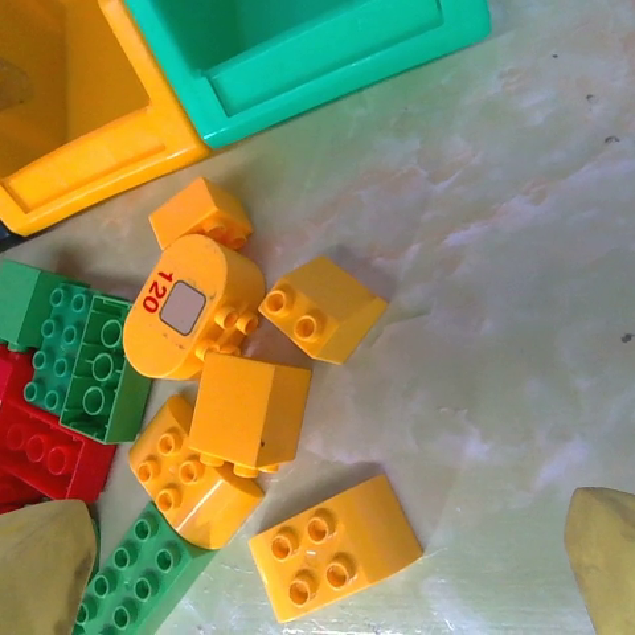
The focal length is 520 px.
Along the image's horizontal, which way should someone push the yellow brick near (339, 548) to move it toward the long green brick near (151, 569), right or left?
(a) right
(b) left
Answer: (b) left
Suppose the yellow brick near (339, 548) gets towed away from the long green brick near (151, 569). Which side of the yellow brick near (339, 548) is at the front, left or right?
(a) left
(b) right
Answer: (b) right
